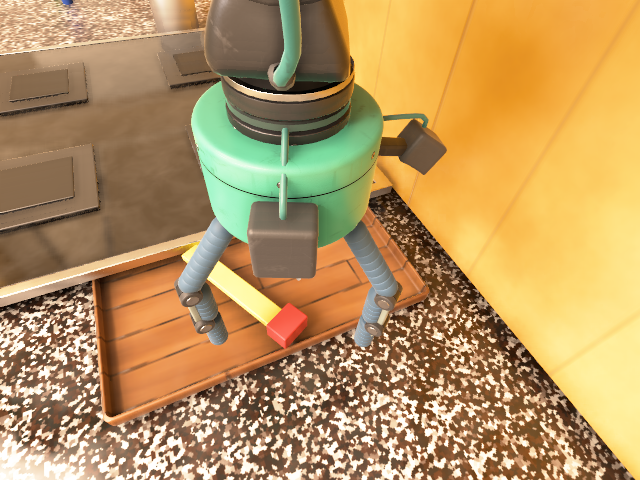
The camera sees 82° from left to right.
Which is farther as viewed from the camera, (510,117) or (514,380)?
(514,380)

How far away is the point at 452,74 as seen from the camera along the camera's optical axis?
1.233 ft

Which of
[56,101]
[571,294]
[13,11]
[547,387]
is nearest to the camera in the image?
[571,294]

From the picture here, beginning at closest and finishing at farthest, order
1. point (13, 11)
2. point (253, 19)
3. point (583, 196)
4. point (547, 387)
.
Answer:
point (253, 19) → point (583, 196) → point (547, 387) → point (13, 11)

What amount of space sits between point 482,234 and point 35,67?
2.764 feet

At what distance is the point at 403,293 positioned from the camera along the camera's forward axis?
0.451 meters

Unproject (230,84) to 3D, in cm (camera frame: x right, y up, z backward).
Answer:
(-3.9, 6.8, -16.1)

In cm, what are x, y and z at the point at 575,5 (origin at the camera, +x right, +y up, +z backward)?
(17.7, 16.2, -25.5)

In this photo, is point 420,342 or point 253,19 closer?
point 253,19

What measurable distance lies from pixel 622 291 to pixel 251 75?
0.311 meters

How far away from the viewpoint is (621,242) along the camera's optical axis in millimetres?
273

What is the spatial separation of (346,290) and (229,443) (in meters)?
0.203

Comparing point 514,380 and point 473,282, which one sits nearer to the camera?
point 514,380

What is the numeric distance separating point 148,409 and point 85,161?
371 mm

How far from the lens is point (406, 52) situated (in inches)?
16.95

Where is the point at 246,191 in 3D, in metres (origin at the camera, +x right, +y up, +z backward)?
(-0.035, 0.023, -0.174)

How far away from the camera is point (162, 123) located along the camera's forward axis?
60.5cm

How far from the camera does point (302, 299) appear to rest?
439 mm

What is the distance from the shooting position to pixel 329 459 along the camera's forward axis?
337 millimetres

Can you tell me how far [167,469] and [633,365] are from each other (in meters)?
0.398

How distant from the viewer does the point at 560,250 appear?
32.1 centimetres

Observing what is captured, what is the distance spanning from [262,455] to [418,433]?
0.149m

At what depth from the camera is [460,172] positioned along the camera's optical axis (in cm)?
40.6
